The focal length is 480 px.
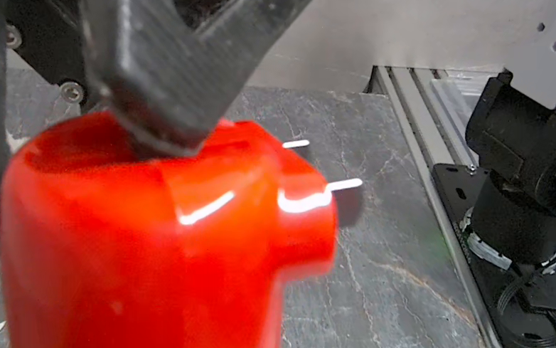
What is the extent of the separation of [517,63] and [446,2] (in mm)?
351

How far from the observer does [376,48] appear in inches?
29.53

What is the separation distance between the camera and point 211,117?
0.069 m

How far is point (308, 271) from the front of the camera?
0.214 feet

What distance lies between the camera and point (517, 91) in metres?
0.408

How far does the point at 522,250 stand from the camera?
461 millimetres

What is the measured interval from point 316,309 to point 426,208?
0.573ft

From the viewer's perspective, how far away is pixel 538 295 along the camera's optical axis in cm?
44.9

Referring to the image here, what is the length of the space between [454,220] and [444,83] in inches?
10.68

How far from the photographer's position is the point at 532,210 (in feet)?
1.450

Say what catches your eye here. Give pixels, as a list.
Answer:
- plug (305,215)
- red flashlight (146,312)

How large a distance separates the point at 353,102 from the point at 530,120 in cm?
28.9

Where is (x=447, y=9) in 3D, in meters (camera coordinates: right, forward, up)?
(0.221, 0.722, 0.216)

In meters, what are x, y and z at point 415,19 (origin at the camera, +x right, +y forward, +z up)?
(0.182, 0.726, 0.207)

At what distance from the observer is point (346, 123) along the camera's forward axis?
0.635 metres
